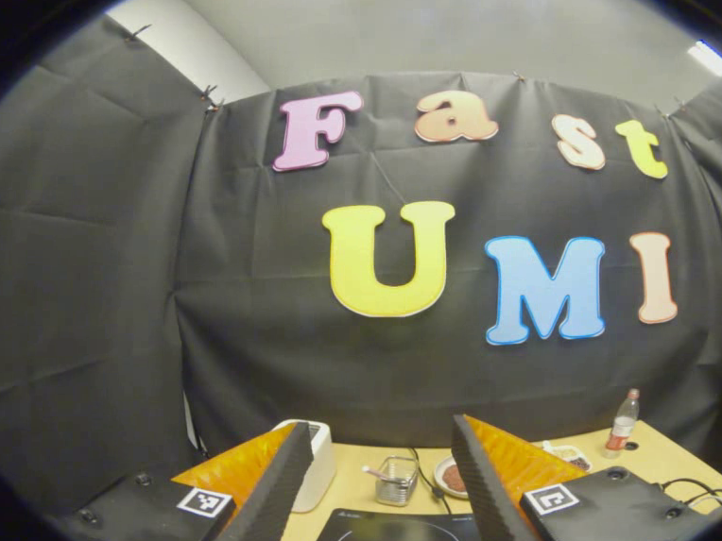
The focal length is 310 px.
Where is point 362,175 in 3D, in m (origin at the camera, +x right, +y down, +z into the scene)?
(0.002, -0.339, 0.900)

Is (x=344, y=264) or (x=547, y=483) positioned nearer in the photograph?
(x=547, y=483)

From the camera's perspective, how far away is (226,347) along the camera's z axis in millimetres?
883

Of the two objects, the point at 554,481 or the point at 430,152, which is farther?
the point at 430,152

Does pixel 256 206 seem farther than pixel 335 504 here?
Yes

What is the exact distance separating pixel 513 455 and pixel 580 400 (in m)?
0.890

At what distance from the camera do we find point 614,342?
65.3cm

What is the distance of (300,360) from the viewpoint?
0.833m

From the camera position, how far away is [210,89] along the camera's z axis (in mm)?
1066

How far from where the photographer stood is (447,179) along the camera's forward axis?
0.846 metres

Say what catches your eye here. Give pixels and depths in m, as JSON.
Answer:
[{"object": "table", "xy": [346, 500], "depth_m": 0.495}]

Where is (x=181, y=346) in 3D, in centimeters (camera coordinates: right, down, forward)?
(-63.2, 28.5, 89.4)

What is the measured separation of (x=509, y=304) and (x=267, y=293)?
0.703 m

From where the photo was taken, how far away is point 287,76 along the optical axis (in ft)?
7.694

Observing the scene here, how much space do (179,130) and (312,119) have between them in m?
0.539

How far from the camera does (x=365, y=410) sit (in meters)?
0.780

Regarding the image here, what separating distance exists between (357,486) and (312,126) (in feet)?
4.121

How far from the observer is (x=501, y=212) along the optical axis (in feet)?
2.620
